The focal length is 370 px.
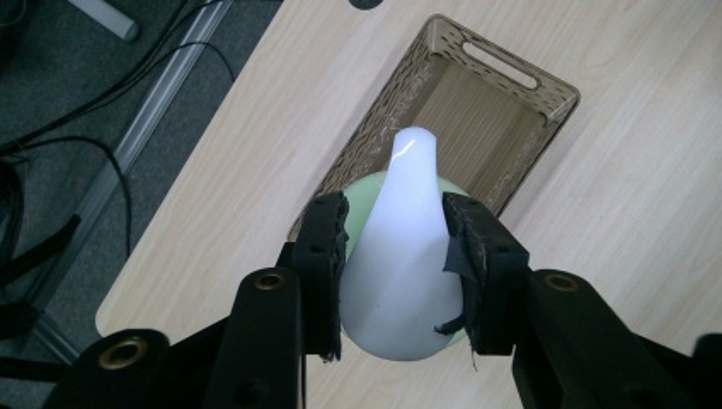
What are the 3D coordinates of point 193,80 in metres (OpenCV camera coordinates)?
(-0.533, -0.393, 1.169)

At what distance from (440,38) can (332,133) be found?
156mm

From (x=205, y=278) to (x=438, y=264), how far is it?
431 mm

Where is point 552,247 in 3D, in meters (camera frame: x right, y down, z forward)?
(0.203, 0.046, 0.390)

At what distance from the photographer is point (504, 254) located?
7.7cm

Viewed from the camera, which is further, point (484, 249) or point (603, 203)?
point (603, 203)

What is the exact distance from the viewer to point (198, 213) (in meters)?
0.466

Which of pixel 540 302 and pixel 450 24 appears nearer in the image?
pixel 540 302

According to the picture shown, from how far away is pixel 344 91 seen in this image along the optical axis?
43.7 centimetres

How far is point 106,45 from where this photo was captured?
4.041 feet

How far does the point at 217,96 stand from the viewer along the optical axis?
45.56 inches

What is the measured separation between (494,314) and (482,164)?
13.66 inches

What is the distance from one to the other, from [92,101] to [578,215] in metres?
1.461

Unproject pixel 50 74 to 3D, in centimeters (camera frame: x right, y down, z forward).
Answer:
(-107.7, -45.3, 127.1)

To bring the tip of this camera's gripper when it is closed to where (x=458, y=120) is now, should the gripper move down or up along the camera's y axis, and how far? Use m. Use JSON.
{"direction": "up", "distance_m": 0.101}

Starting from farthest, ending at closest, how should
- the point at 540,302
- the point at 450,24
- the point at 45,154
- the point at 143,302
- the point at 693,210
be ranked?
the point at 45,154
the point at 143,302
the point at 693,210
the point at 450,24
the point at 540,302

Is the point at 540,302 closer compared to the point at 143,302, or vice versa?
the point at 540,302

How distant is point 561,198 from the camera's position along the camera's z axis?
1.279 ft

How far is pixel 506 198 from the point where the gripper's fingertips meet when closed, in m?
0.249

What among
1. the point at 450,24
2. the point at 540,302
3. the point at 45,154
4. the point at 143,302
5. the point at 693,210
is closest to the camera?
the point at 540,302

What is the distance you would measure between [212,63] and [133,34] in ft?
0.964

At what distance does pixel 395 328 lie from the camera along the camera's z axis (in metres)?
0.095

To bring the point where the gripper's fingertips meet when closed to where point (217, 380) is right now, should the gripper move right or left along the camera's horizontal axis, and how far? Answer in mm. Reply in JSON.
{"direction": "left", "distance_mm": 29}

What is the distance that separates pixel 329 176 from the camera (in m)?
0.361

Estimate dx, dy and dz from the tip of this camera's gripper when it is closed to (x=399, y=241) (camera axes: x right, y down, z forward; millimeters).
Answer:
(0, 2, -16)

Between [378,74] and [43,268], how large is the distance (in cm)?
141.3

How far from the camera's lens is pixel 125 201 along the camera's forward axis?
1203 mm
